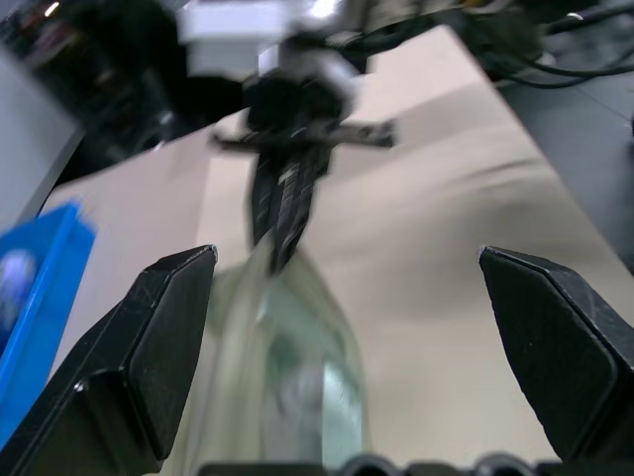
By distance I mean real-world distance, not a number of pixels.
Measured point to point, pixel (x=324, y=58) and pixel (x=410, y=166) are twenty-five centimetres apart.
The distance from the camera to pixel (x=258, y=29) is fifteen centimetres.
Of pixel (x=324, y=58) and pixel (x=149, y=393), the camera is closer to pixel (x=149, y=393).
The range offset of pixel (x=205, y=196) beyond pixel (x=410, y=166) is twelve centimetres.
